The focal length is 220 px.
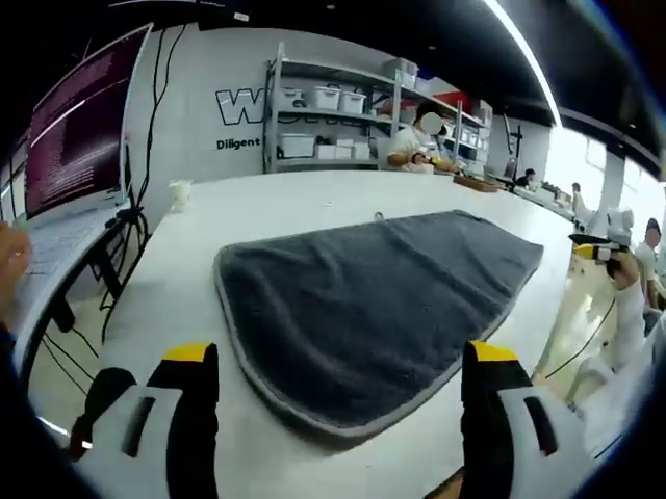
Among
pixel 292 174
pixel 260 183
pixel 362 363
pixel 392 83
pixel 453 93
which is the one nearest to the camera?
pixel 362 363

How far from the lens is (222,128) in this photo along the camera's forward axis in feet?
6.898

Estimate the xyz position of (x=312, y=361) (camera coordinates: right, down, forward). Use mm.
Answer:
(-21, 97, 172)

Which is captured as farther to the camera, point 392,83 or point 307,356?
point 392,83

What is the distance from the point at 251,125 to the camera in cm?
224.1

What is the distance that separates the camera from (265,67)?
194.2cm

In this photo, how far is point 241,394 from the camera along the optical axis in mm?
141

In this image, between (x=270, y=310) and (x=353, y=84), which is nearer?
(x=270, y=310)

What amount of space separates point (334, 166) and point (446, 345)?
2.754m

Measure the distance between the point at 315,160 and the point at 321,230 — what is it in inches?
89.08

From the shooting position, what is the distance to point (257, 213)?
51.3 cm

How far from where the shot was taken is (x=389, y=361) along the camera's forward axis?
0.584 ft

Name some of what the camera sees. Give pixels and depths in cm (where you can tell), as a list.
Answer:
- metal shelf rack (333, 114): 221.1 cm
- small white cup (180, 193): 51.7 cm
- large monitor (78, 120)
- towel (364, 303): 24.9 cm

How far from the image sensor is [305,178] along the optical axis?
3.102 ft

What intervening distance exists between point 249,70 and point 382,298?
118.57 inches

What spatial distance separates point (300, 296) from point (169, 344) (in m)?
0.165

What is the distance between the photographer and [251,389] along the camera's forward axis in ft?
0.486

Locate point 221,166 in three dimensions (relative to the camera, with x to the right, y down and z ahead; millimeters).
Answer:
(-1434, -1015, 2315)
